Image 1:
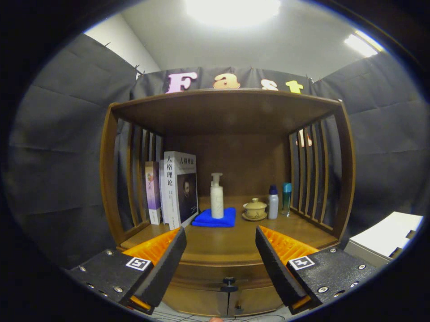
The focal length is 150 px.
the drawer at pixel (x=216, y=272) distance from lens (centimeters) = 21
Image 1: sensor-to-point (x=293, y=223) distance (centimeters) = 39
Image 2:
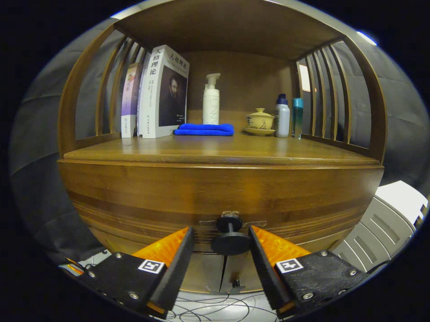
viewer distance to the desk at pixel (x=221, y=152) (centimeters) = 15
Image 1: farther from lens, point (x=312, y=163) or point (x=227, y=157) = point (x=227, y=157)
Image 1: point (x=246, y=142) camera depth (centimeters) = 59
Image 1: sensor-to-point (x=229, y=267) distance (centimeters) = 21
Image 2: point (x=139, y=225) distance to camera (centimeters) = 15
